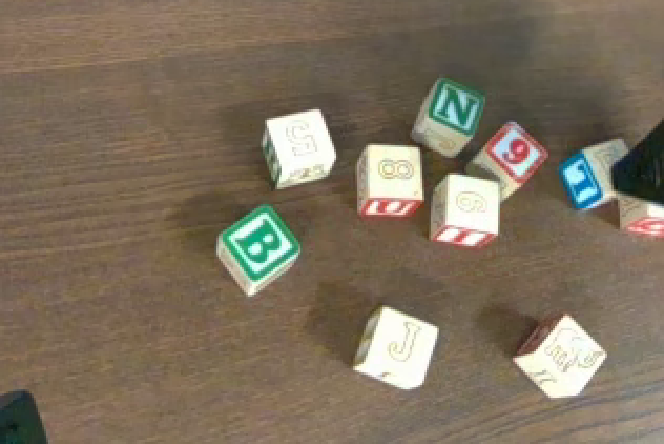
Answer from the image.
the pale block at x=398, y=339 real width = 3.4 cm
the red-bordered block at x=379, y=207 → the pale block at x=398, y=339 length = 7.5 cm
